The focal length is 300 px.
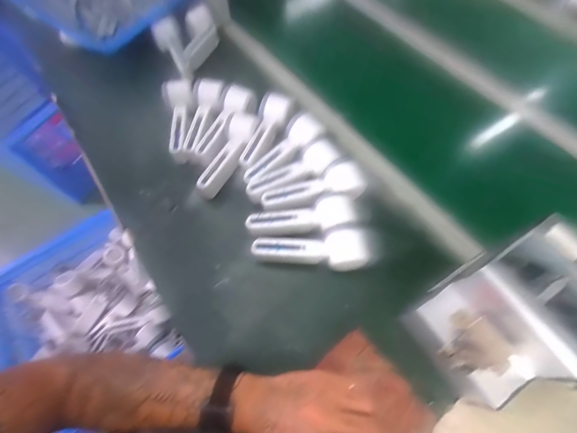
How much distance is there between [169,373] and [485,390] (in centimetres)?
34.7

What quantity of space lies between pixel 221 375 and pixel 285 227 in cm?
21.1

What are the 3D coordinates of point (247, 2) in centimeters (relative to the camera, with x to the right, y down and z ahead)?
(-9.8, -51.1, 70.9)

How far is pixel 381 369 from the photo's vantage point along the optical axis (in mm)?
365

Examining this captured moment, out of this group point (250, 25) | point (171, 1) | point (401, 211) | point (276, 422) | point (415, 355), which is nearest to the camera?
point (276, 422)

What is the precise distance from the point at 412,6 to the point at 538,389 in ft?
3.692

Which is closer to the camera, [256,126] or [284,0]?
[256,126]

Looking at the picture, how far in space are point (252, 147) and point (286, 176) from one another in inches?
3.13

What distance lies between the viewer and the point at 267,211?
456 millimetres

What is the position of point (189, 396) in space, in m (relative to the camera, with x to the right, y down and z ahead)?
(-0.107, 0.194, 0.321)

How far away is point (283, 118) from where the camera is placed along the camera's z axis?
54.0 centimetres

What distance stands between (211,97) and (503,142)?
0.695 meters

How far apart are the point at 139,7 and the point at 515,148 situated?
0.923m

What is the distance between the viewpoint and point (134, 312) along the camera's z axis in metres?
0.797

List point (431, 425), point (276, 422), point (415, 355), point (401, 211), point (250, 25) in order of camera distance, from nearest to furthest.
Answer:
1. point (276, 422)
2. point (431, 425)
3. point (415, 355)
4. point (401, 211)
5. point (250, 25)

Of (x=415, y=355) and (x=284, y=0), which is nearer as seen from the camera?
(x=415, y=355)

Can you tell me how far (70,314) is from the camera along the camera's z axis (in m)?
0.789

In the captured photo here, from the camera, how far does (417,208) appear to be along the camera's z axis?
0.484 meters

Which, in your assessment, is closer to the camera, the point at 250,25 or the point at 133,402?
the point at 133,402

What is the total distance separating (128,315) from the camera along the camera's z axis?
78.5cm

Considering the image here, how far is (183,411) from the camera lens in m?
0.319

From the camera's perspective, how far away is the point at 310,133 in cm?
50.2

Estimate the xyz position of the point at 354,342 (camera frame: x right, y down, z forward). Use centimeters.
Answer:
(8.4, 15.9, 37.6)
